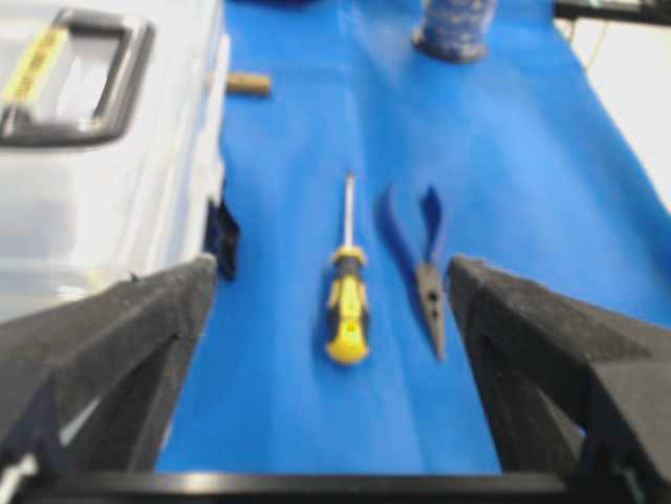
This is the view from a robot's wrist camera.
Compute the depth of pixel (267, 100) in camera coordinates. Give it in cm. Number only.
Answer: 59.1
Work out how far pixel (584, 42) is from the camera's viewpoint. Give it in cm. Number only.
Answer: 74.9
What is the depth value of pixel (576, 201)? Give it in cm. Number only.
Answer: 53.0
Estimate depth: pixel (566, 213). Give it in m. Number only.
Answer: 0.518
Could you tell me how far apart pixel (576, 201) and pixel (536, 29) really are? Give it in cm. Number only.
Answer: 30.0
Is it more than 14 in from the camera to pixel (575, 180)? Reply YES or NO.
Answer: YES
